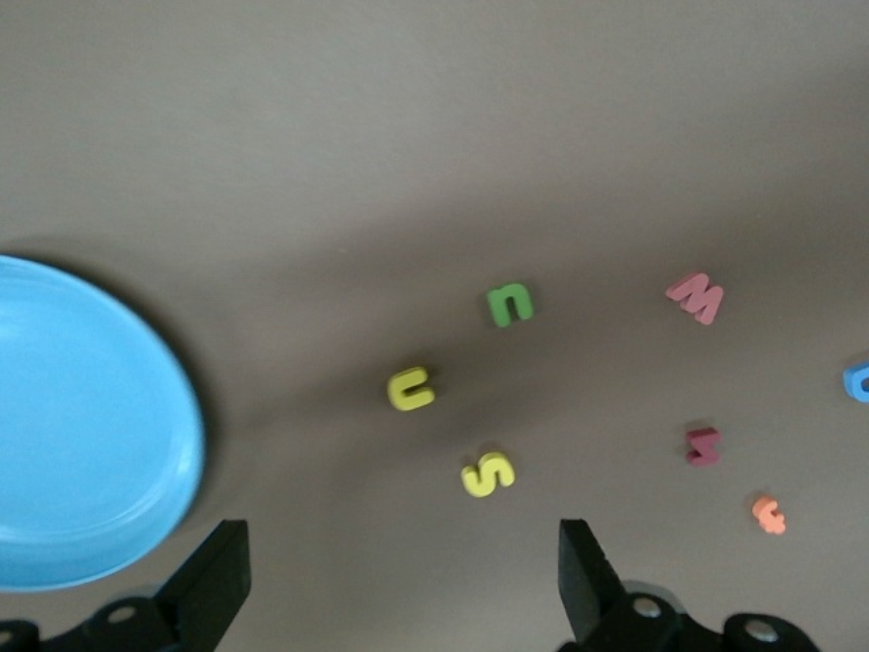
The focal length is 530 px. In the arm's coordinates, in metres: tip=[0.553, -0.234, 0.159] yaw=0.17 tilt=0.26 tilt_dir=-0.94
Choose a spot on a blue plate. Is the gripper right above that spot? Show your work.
Blue plate: pixel (101, 420)
Going straight down, the gripper lands at: (389, 351)
Gap right in the image ≈ -0.166 m
Gap up in the image ≈ -0.028 m
Image right, in the arm's axes = (cos(yaw), sin(yaw)) = (cos(0.17), sin(0.17)) = (0.986, 0.169)
Image up, in the arm's axes = (-sin(yaw), cos(yaw)) = (-0.169, 0.986)
Move = gap right × image right + gap up × image up = -0.166 × (0.986, 0.169) + (-0.028) × (-0.169, 0.986) = (-0.159, -0.056) m
Target = tip + move = (0.553, -0.234) + (-0.159, -0.056) = (0.394, -0.290) m
Distance to move = √((-0.159)² + (-0.056)²) = 0.169 m
Lined up (within 0.02 m)? 0.169 ≥ 0.02, so no
